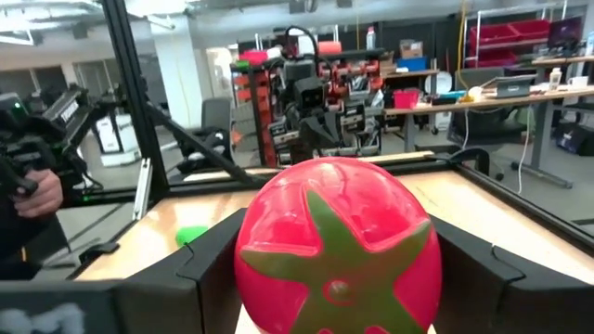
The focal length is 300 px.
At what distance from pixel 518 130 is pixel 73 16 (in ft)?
18.862

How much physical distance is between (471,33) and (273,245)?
468.9cm

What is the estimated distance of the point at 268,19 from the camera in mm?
4442

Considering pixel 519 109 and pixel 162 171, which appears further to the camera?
pixel 519 109

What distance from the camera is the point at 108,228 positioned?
2.550 m

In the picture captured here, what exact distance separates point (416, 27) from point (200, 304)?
4860 millimetres

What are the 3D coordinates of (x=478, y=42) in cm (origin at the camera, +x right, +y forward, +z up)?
(228.2, 376.4, 159.2)

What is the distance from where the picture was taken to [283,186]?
2.97 inches

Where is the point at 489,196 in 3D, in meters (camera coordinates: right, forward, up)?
(0.362, 0.564, -0.054)

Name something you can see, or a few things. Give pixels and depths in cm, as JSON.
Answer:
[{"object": "red tomato-like ball", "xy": [336, 248], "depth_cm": 6.5}]

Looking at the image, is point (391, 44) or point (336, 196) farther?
point (391, 44)

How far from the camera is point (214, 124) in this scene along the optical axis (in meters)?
2.255

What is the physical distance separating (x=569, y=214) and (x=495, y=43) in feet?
8.763

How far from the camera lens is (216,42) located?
14.876 feet

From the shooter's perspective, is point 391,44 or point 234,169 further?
point 391,44

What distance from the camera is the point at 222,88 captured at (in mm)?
4707

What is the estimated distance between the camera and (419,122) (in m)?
3.592

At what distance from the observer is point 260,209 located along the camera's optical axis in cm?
7.5
